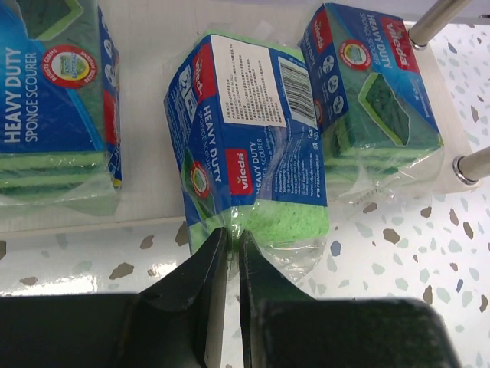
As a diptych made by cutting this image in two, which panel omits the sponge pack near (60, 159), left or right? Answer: right
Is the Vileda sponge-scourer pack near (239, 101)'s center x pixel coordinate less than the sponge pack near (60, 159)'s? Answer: no
